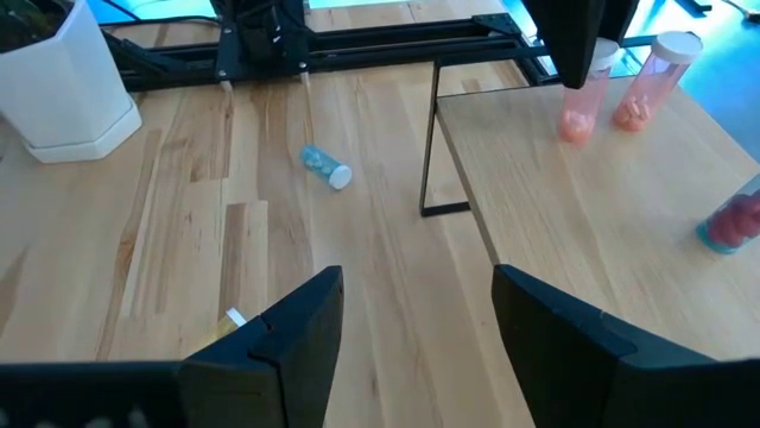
From the image, the width of the pink bottle at (677, 46) is estimated at 2.3 centimetres.
The range from the camera to the pink bottle at (677, 46) is 22.9 centimetres.
